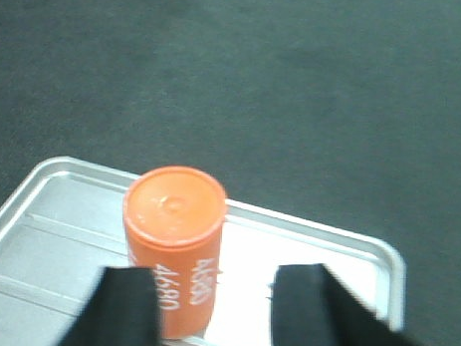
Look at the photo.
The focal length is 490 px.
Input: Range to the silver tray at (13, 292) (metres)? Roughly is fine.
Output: 0.27 m
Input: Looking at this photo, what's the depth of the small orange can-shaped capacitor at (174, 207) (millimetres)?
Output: 215 mm
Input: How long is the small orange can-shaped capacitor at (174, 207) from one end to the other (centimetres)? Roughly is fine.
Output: 9 cm
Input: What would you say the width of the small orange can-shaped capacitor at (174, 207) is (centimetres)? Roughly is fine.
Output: 4 cm
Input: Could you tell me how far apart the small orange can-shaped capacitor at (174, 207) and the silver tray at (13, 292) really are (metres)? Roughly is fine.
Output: 0.12 m
